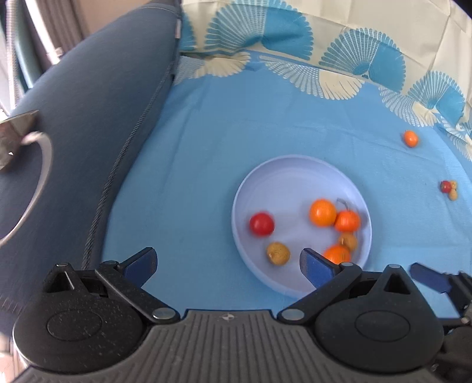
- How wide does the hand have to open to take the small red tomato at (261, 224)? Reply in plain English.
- The span of the small red tomato at (261, 224) from edge to edge is 1.2 in.
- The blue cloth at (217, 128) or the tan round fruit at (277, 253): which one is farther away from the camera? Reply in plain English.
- Of the two, the blue cloth at (217, 128) and the tan round fruit at (277, 253), the farther is the blue cloth.
